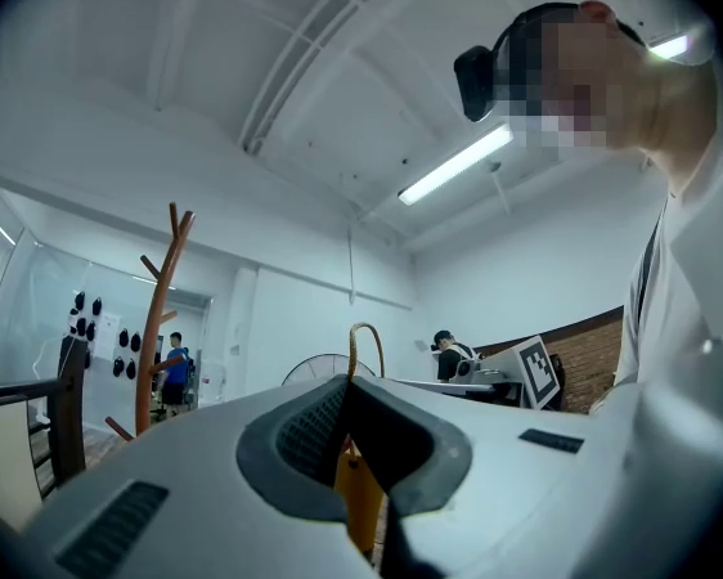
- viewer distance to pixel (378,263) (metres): 2.70
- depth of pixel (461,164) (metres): 1.48
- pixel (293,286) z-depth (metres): 1.74
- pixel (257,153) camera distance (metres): 1.69
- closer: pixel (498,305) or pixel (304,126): pixel (304,126)
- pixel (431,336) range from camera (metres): 2.84
